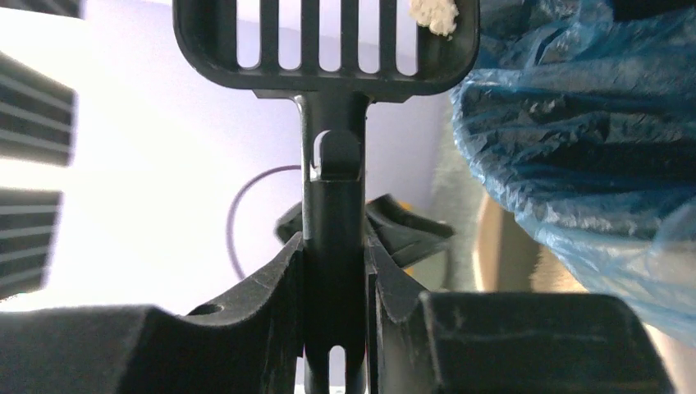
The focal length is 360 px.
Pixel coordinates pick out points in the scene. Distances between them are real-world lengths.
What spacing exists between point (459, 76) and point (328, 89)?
0.04m

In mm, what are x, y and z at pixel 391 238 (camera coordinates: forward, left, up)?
(479, -49, -58)

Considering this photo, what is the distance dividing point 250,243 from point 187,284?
19.1cm

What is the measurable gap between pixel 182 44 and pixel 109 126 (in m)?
0.90

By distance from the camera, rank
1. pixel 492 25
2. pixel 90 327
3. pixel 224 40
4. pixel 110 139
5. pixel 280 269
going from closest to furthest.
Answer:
pixel 90 327 → pixel 280 269 → pixel 224 40 → pixel 492 25 → pixel 110 139

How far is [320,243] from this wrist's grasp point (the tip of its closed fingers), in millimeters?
30

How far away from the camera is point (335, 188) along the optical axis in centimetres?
11.8

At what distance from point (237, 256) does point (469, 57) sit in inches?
34.02

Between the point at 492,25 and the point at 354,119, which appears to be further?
the point at 492,25

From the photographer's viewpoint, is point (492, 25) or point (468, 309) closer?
point (468, 309)

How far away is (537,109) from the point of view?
0.16 meters

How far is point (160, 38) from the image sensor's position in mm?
826

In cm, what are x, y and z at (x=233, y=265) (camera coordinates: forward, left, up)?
(88.5, 30.1, -17.5)

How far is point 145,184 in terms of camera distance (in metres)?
0.85

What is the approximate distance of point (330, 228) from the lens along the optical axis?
0.12m

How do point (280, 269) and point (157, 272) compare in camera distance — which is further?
point (157, 272)

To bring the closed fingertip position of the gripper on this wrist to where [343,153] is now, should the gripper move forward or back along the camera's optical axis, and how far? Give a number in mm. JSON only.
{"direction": "back", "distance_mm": 33}

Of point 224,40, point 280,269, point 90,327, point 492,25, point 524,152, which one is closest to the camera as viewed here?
point 90,327

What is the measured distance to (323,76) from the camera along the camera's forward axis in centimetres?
11.5

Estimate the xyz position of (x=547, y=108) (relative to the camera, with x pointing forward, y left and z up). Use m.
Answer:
(0.162, -0.088, 0.040)

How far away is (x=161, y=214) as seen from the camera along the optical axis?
86.5 centimetres

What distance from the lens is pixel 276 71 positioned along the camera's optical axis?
4.53 inches

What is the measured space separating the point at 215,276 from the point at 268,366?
0.91 metres

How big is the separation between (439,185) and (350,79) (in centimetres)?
80.0

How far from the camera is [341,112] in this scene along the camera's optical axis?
117mm

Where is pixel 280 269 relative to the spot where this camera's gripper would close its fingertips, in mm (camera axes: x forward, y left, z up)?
(-48, 15, -2)

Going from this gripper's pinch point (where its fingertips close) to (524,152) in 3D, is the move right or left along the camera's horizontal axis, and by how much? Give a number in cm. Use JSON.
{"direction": "right", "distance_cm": 8.1}
